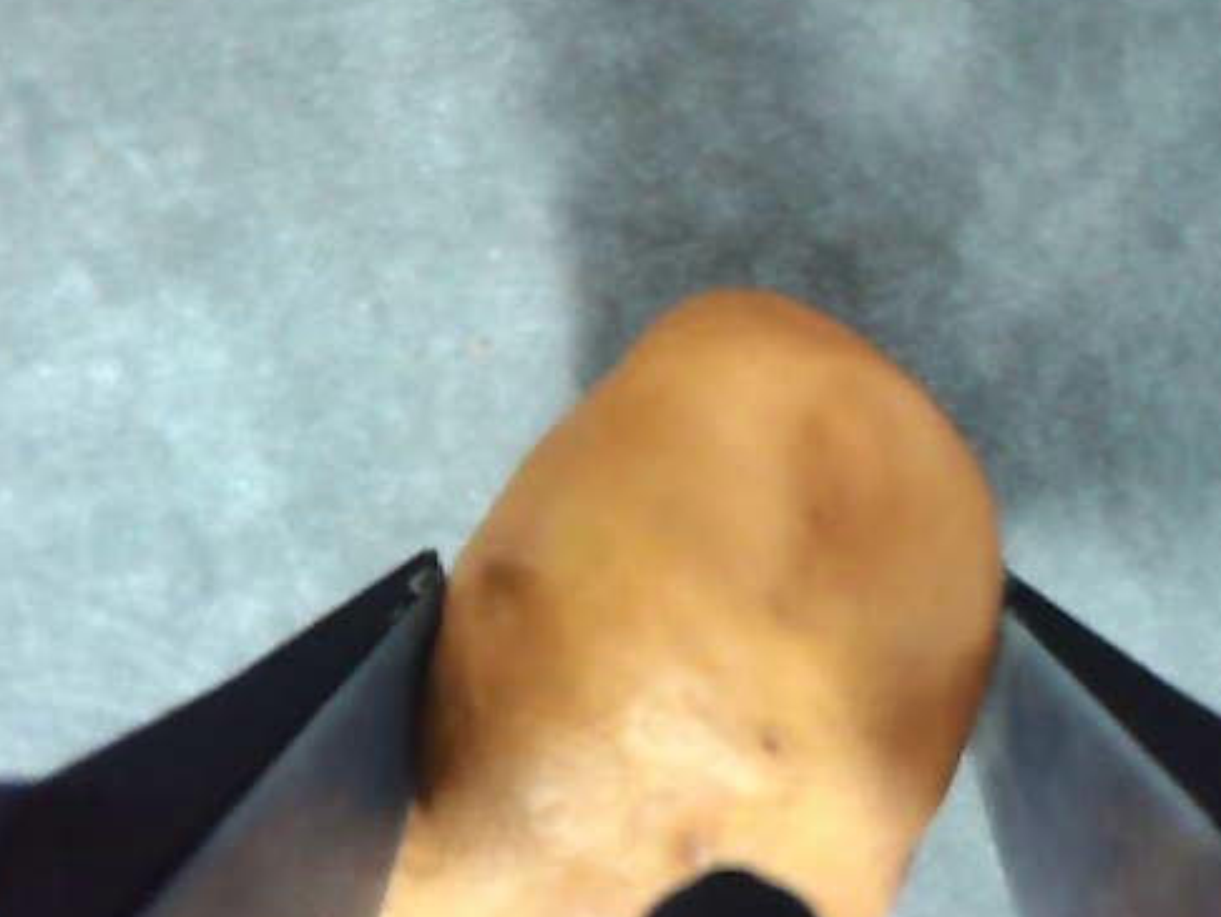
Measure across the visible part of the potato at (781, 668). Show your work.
Real size ≈ 5.0 cm
Edges: (445, 603), (975, 707)
Apparent size = √((975 − 445)² + (707 − 603)²) = 540 px
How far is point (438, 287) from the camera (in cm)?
16.2
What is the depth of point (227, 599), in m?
0.194
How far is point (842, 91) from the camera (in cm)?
13.6
